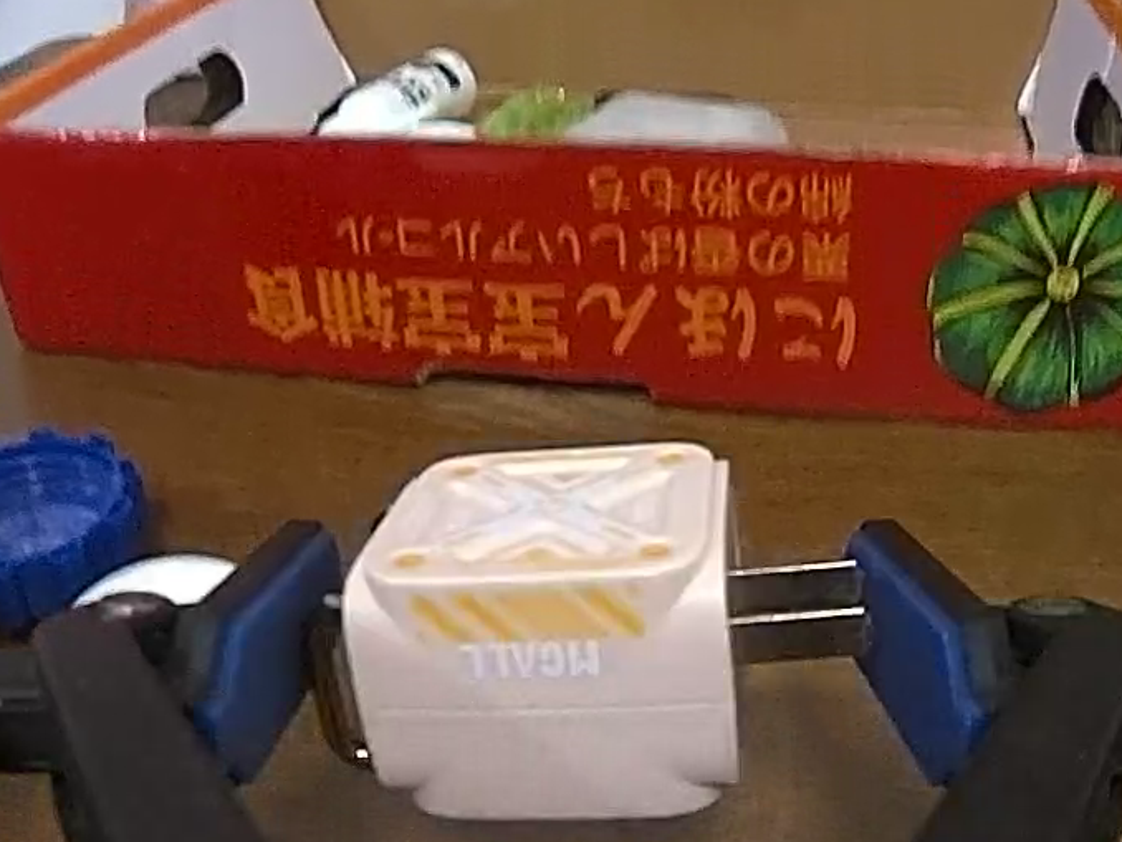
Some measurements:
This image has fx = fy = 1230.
1. Please check if the white cube charger located at (550, 631)'s width goes beyond 2 centimeters.
Yes.
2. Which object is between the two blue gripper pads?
The white block with metal prongs
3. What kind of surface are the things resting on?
They are resting on a brown surface that looks like wood.
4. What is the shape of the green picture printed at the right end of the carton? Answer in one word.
Round
5. Of the white cube charger located at (550, 631) and the blue cap located at (30, 518), which sits deeper in the scene?
blue cap
